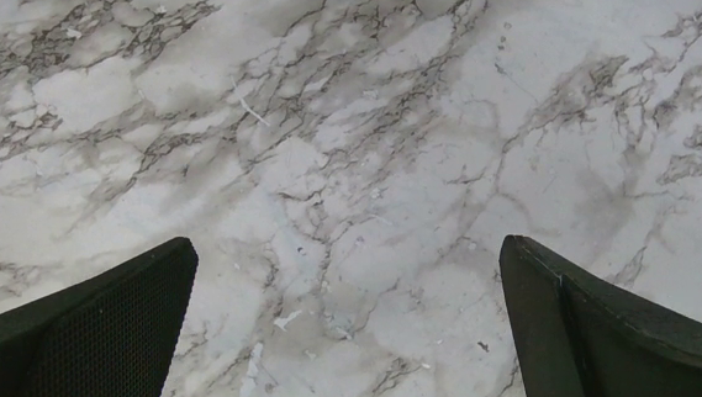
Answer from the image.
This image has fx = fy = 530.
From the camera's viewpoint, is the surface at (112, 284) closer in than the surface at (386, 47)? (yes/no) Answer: yes
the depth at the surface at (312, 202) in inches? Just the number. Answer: 13.6
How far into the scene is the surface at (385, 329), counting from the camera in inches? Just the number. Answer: 13.4
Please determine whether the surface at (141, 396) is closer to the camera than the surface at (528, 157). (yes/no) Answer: yes
